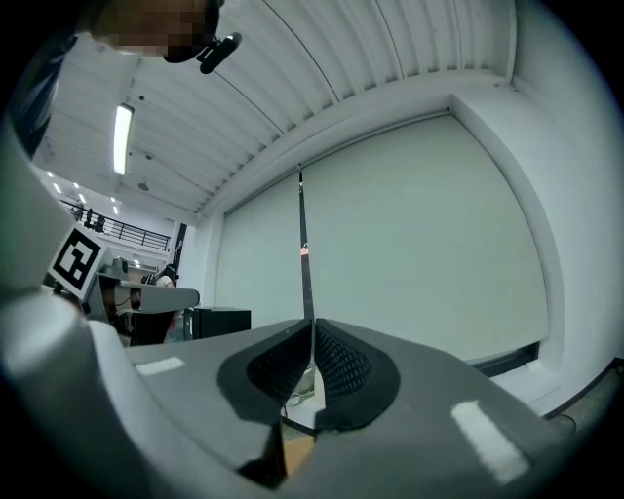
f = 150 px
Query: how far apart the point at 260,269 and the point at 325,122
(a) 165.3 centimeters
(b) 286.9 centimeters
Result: a
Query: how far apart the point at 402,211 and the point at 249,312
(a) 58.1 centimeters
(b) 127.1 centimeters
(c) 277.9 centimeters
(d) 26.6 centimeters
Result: b
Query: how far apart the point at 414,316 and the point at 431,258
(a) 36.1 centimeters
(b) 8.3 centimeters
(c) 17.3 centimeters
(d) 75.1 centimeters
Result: a
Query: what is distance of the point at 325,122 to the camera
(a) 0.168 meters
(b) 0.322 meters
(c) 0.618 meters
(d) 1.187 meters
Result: d
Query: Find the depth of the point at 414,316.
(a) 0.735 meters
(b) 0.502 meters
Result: a
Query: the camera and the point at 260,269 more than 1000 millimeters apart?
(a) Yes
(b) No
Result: a
